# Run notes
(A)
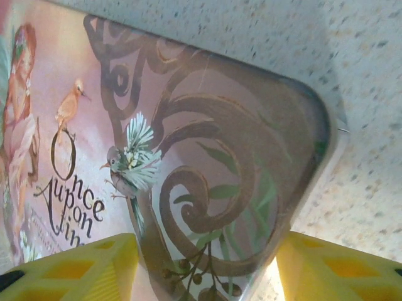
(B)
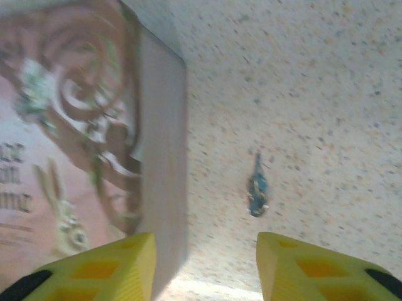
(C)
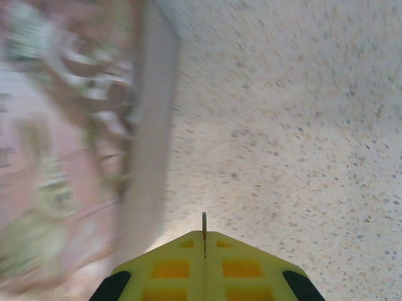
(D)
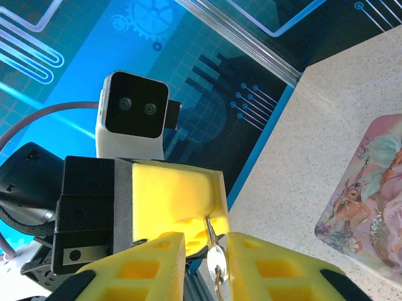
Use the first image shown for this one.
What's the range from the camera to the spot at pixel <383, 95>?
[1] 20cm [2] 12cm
[2] 12cm
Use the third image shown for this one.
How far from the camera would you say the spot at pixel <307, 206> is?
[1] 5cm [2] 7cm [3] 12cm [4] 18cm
[4] 18cm
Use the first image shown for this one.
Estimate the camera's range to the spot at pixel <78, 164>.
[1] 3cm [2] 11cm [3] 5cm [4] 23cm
[2] 11cm
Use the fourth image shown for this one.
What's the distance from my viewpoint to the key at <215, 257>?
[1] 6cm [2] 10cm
[2] 10cm
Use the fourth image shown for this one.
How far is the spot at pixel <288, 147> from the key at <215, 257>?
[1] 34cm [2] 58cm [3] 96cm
[2] 58cm
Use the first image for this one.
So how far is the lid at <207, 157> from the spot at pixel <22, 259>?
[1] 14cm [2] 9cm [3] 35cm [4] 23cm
[1] 14cm
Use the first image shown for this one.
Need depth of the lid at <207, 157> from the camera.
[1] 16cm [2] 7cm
[2] 7cm
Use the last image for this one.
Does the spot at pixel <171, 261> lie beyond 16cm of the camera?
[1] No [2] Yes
[1] No
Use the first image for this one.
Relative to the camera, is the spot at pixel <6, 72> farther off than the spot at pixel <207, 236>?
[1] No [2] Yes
[2] Yes
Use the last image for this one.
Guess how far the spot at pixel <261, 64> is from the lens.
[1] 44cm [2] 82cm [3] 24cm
[2] 82cm
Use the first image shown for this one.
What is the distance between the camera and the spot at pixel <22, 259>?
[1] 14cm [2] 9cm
[1] 14cm
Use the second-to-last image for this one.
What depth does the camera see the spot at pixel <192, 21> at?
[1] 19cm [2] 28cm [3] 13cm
[1] 19cm
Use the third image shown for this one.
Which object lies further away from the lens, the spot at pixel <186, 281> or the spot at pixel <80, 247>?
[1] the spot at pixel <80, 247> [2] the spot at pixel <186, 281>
[1] the spot at pixel <80, 247>
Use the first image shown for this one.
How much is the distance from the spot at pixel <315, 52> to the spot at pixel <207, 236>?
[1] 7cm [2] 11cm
[2] 11cm
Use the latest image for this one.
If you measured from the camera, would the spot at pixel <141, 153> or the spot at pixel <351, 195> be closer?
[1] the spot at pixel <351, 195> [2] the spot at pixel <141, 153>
[2] the spot at pixel <141, 153>
